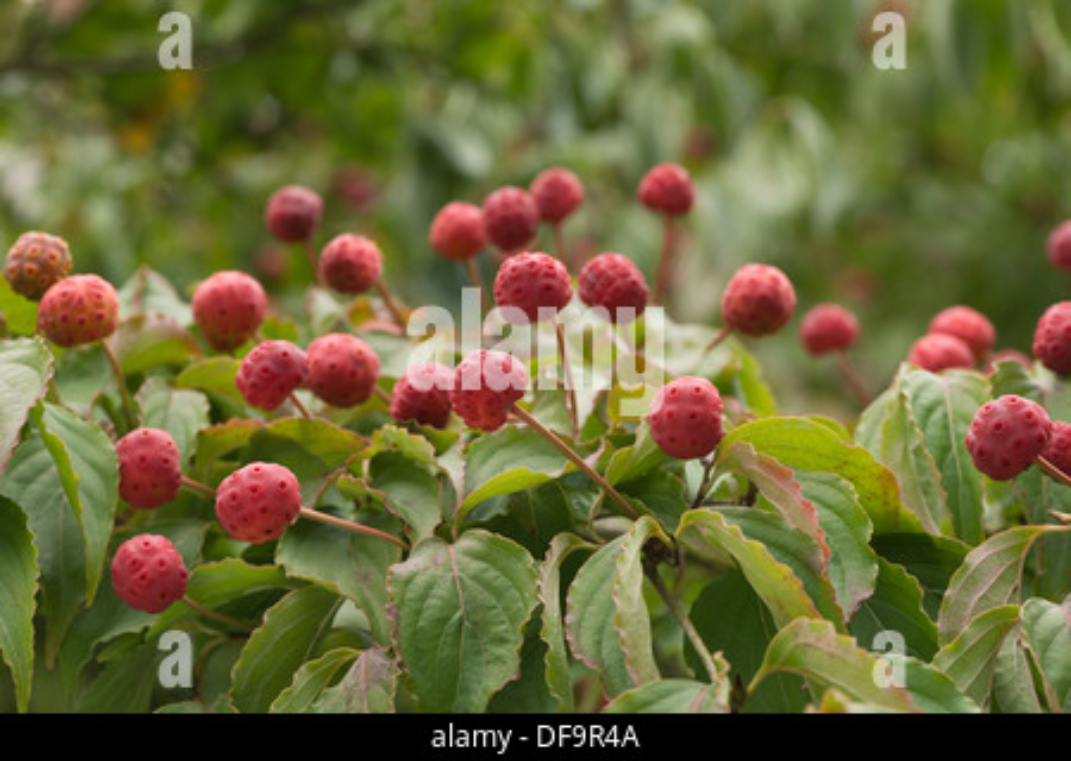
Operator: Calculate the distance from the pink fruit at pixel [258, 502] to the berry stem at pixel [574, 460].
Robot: 7.7 centimeters
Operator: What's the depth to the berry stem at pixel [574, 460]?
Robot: 44.9 centimeters
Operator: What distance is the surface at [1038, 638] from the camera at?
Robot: 42.5 centimeters
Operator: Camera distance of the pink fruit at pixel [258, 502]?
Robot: 44.8 centimeters
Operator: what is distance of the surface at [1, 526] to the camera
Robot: 46.5 centimeters
